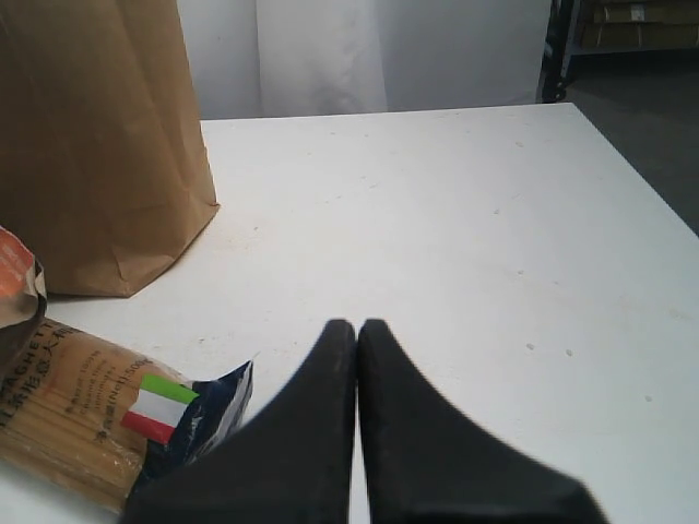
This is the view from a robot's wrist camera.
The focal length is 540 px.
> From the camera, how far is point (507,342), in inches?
14.0
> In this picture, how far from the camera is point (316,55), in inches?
28.4
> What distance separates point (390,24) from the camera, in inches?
30.4
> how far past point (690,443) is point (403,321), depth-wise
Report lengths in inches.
3.3
